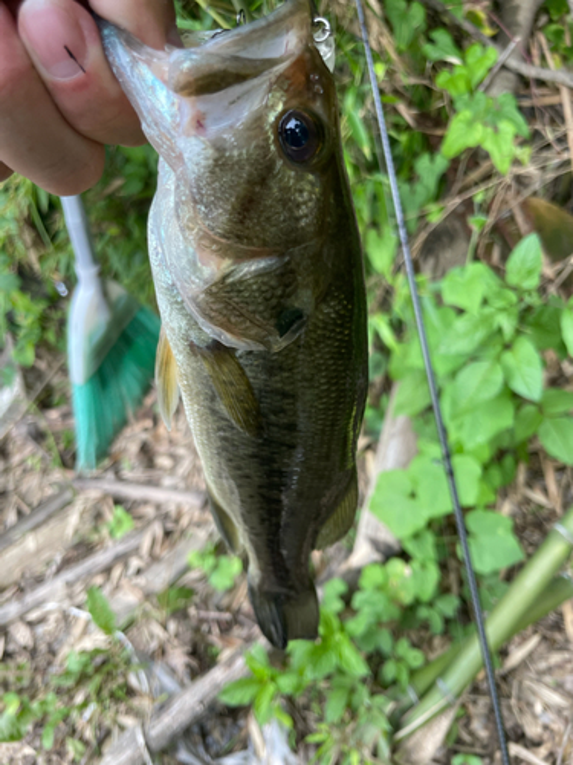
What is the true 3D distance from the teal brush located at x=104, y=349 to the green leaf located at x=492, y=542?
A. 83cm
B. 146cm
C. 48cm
C
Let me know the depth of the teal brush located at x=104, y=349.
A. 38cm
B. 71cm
B
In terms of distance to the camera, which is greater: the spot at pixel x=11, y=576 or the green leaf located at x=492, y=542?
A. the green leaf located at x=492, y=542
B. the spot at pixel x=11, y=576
B
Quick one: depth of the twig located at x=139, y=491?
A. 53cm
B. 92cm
B
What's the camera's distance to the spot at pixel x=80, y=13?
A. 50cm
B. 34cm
B
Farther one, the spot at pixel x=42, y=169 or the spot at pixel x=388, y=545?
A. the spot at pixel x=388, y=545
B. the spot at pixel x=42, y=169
A
